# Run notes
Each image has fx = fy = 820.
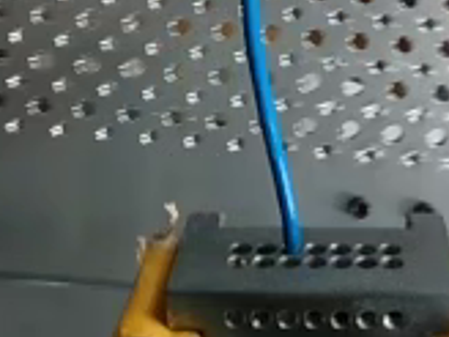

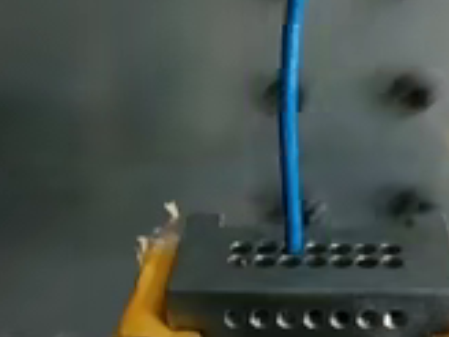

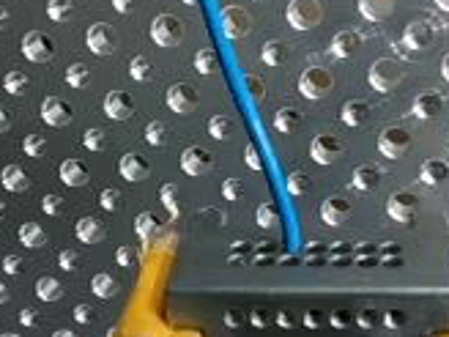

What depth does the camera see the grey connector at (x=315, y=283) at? 110mm.
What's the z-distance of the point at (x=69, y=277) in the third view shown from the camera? 277mm.
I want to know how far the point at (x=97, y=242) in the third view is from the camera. 270mm.
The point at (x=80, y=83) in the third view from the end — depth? 376mm.
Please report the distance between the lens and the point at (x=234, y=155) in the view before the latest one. 210mm.
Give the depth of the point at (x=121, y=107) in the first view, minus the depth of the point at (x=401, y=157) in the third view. 144mm.
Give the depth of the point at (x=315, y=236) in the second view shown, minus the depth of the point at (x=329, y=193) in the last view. -120mm.
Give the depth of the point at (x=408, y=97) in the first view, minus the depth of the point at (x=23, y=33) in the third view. 116mm.
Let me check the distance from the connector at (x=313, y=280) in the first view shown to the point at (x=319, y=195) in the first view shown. 263mm.
